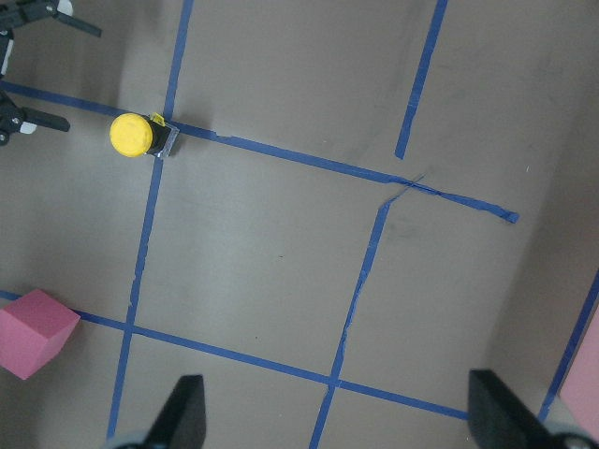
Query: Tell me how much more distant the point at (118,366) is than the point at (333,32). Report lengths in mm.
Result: 87 mm.
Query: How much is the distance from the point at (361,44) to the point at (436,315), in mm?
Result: 294 mm.
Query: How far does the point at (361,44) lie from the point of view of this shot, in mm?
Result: 427 mm.
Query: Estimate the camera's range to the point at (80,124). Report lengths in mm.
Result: 462 mm.
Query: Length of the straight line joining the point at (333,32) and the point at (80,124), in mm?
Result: 282 mm.
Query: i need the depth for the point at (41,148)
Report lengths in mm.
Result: 470 mm.
